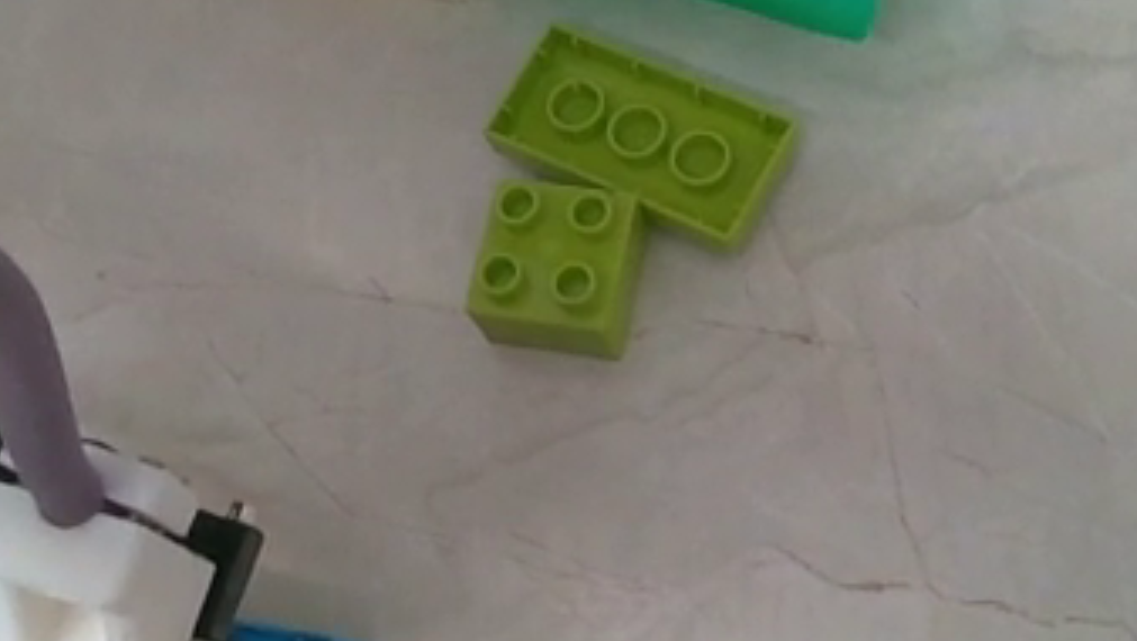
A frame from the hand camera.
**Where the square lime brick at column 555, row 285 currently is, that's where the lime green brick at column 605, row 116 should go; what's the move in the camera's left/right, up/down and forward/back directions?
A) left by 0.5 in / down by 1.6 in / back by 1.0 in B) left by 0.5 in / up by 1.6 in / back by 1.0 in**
A

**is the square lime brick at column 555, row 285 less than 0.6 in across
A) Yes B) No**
B

